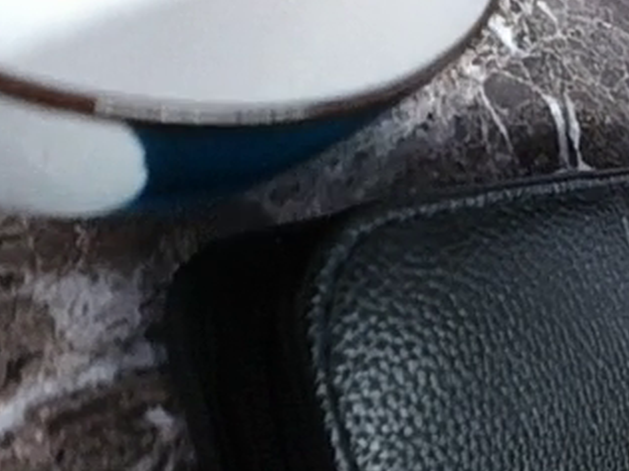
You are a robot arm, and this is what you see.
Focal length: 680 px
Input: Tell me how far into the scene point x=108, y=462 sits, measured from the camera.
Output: ~4.2 in
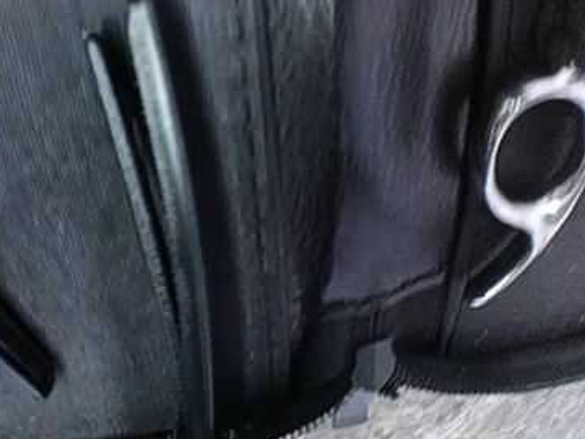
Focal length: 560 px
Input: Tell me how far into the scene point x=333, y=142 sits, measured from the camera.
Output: ~3.0 in
